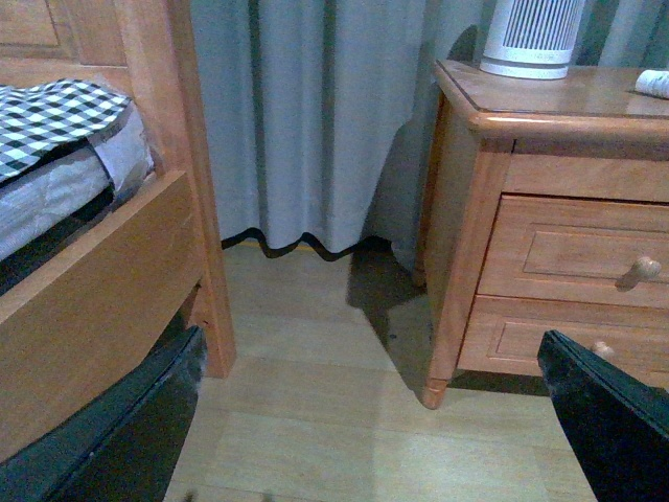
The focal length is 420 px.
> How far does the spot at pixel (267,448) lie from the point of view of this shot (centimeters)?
roughly 61.6cm
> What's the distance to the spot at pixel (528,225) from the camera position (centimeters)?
roughly 48.0cm
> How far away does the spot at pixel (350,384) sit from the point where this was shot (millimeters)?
roughly 719mm
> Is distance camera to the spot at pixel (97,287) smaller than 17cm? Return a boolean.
false
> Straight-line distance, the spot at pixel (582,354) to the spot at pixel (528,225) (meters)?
roughly 0.432m
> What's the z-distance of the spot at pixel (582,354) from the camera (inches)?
roughly 3.5in
